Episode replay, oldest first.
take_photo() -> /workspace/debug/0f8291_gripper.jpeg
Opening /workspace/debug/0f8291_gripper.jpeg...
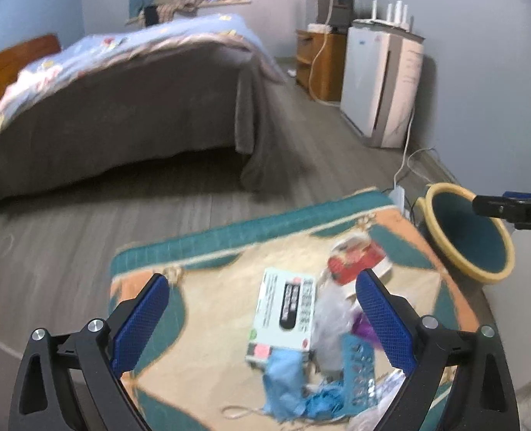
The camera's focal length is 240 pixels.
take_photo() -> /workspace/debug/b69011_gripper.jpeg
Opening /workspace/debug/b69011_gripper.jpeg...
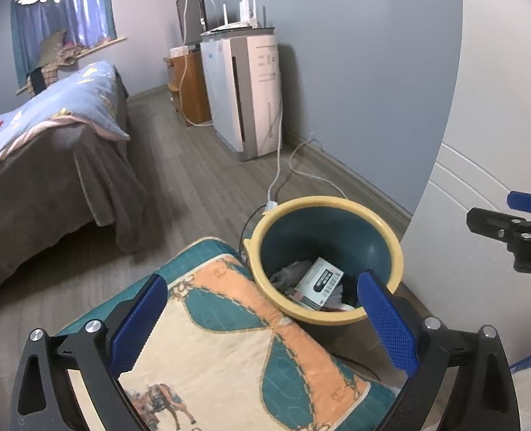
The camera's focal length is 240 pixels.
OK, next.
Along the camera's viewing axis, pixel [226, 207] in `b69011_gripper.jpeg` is 34.4 inches out.
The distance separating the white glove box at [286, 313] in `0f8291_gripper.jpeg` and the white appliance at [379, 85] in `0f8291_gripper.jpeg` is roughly 39.4 inches.
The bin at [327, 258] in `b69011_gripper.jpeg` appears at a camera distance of 22.0 inches.
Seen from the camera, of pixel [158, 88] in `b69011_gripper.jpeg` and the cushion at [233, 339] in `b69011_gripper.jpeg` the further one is pixel [158, 88] in `b69011_gripper.jpeg`.
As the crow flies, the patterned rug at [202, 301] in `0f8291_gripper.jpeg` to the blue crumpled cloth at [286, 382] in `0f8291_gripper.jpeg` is 6.4 inches.
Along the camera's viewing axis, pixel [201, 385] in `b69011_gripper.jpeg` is 10.2 inches out.
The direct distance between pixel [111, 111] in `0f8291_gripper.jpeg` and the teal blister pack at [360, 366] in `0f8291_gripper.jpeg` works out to 35.1 inches.
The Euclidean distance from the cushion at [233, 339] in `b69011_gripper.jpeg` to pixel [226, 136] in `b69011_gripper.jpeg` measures 40.5 inches.
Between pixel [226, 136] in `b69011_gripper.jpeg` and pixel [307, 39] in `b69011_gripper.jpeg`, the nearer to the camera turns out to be pixel [307, 39] in `b69011_gripper.jpeg`.
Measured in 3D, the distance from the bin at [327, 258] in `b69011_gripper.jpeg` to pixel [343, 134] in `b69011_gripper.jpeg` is 19.8 inches.
